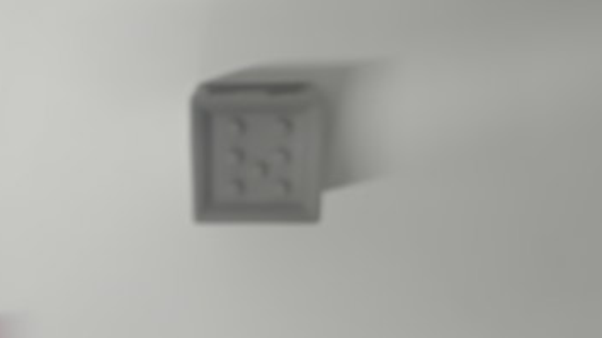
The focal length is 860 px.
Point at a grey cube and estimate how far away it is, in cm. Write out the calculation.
Position in the image: (257, 131)
Endpoints: (193, 151), (322, 151)
Size in the image = 322 - 193 = 129 px
Physical size ~ 5.4 cm
Distance = focal length * physical size / size in the image = 860 * 5.4 / 129 = 36.0 cm
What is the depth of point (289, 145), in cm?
36.0
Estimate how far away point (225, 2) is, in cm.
39.2
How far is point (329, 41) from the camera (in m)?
0.396
